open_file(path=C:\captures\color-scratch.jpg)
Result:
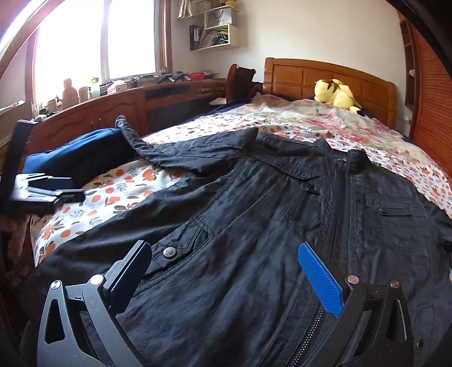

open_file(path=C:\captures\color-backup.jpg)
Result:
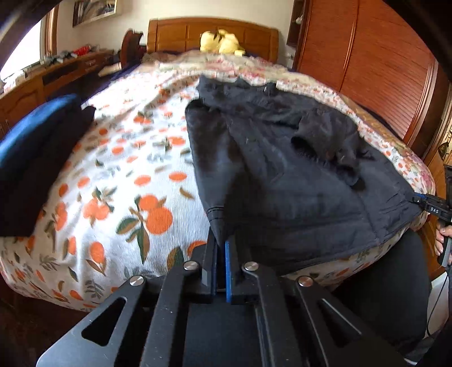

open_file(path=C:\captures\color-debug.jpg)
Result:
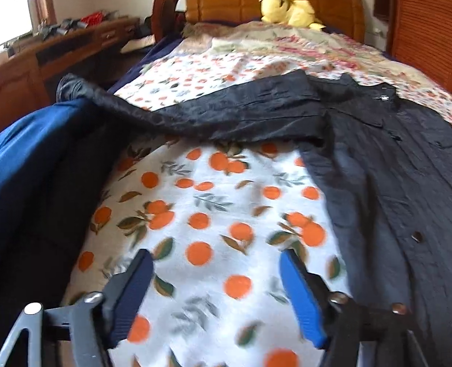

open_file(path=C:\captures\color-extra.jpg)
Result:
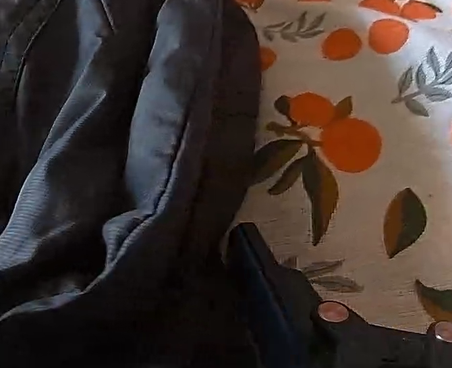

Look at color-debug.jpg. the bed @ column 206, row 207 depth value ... 199mm.
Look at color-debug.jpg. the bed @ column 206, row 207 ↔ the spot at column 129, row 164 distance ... 123mm.
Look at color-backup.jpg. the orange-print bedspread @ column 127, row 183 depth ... 173mm.
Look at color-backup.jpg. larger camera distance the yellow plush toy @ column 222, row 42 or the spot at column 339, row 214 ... The yellow plush toy @ column 222, row 42.
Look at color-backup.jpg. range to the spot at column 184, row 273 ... 71mm.
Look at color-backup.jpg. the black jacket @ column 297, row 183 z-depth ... 173mm.
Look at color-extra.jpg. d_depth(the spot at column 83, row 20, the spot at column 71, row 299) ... 46mm.
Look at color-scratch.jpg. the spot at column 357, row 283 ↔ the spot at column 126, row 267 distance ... 101mm.
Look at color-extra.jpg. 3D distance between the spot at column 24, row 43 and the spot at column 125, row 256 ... 86mm.
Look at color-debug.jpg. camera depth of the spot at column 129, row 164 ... 256mm.
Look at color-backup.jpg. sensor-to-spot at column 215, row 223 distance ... 115mm.
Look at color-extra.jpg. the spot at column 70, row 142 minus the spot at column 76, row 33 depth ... -25mm.
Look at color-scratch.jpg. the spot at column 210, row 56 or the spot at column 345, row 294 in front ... The spot at column 345, row 294.
